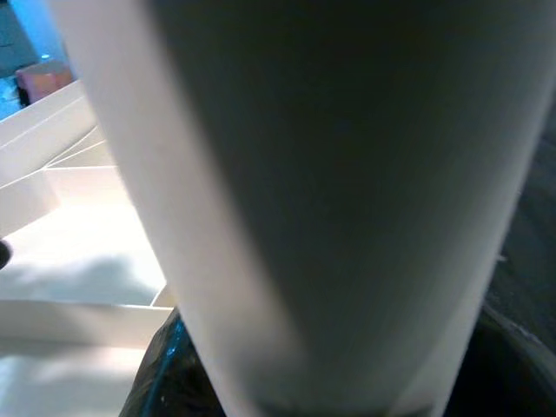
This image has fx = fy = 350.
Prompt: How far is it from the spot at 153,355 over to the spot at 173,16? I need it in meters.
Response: 0.055

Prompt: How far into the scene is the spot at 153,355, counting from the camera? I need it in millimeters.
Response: 63

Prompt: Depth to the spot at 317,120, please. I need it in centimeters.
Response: 4.1

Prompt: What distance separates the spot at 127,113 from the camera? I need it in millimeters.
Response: 47

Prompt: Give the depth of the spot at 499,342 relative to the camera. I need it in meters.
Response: 0.061

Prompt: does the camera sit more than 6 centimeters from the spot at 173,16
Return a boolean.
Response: false

